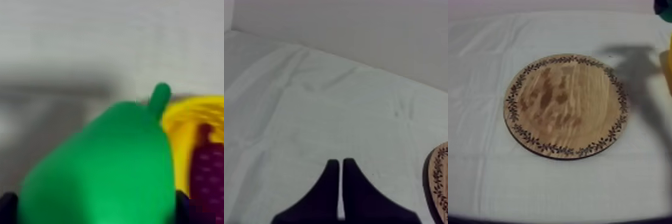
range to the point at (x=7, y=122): 13.2in.
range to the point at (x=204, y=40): 15.7in.
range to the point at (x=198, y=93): 15.2in.
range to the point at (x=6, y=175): 12.8in.
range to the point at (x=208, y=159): 12.8in.
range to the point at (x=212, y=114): 12.4in.
